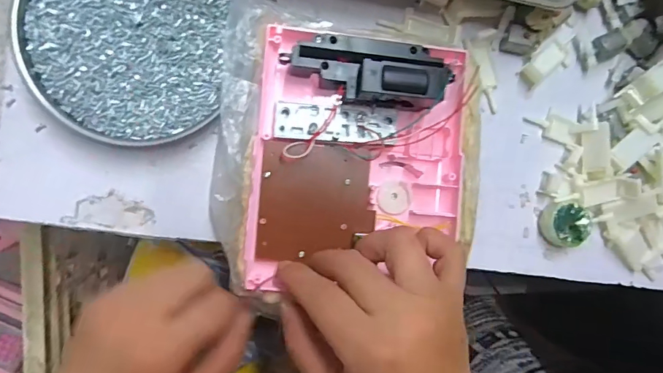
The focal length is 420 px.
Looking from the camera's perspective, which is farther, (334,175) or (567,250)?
(567,250)

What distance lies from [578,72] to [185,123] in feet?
0.99

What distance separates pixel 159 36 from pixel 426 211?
0.21 m

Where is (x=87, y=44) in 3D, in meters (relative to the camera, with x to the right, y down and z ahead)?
(-0.152, -0.089, 0.263)

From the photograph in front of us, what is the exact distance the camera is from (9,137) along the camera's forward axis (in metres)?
0.27

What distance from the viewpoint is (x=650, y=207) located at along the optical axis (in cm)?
31.8

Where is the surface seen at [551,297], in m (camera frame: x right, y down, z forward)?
(0.508, 0.255, 0.974)

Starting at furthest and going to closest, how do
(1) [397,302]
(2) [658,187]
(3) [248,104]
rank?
(2) [658,187] → (3) [248,104] → (1) [397,302]

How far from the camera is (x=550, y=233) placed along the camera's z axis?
1.055 feet

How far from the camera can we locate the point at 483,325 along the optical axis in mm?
903

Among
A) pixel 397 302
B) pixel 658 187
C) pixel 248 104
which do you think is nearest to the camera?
pixel 397 302

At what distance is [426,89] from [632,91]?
18.2cm

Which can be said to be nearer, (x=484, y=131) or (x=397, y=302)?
(x=397, y=302)

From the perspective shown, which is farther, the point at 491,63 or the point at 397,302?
the point at 491,63

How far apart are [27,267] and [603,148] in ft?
2.01

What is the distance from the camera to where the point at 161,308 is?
0.22 m

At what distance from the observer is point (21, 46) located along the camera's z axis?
0.26m

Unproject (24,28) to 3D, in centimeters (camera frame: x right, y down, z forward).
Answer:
(-18.5, -9.5, 25.4)

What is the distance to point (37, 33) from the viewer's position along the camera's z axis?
256mm

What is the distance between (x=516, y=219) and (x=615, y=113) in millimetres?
108

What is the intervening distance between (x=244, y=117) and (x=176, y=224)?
89 mm

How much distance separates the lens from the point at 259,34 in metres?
0.26

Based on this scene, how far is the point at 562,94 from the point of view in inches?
13.23
